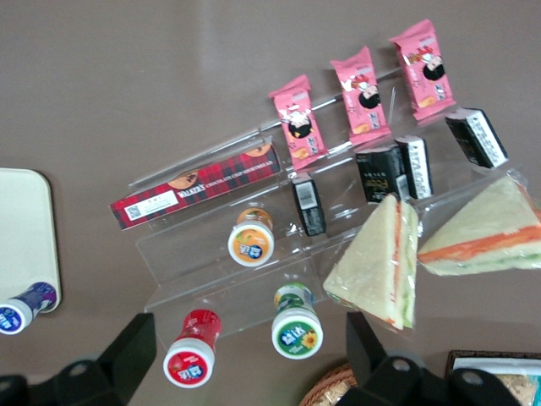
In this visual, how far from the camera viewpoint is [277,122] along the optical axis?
1.710 ft

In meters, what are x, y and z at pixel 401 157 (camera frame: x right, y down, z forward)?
(0.157, -0.057, 0.402)

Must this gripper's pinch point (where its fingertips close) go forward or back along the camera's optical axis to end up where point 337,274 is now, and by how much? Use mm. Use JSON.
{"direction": "forward", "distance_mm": 239}

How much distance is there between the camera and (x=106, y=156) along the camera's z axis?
540 mm

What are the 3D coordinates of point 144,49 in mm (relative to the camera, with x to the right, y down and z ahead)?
(-202, -239, 501)

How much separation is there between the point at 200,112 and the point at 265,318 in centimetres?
33.0

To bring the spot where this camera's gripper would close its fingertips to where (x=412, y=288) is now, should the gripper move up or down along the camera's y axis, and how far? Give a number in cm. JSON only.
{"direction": "down", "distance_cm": 3.7}

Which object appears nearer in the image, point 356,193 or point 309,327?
point 309,327

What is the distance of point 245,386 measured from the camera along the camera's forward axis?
641 millimetres

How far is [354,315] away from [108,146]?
20.72 inches

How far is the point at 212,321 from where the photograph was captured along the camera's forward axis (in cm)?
42.4

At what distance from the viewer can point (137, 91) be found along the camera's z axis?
0.52 meters

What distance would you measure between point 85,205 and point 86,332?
25.2 cm

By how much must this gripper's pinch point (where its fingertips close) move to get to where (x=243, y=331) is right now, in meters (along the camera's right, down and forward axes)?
(-0.049, 0.191, 0.461)

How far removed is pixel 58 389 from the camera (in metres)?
0.09

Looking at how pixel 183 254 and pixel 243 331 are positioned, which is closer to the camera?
pixel 183 254

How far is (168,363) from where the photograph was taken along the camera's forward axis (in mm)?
361

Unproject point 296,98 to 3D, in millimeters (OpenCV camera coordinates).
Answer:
(31, -146, 452)

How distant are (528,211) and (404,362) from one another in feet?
1.03

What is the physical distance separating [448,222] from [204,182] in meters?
0.31

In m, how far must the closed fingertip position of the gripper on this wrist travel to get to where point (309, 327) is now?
0.21

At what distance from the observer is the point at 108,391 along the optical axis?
0.259ft

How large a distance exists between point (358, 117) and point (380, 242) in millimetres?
190

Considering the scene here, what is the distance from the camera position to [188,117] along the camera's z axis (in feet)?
1.72

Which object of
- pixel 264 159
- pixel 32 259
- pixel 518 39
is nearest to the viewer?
pixel 264 159

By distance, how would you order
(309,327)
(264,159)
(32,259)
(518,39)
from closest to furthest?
1. (309,327)
2. (264,159)
3. (518,39)
4. (32,259)

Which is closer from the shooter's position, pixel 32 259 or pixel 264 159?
pixel 264 159
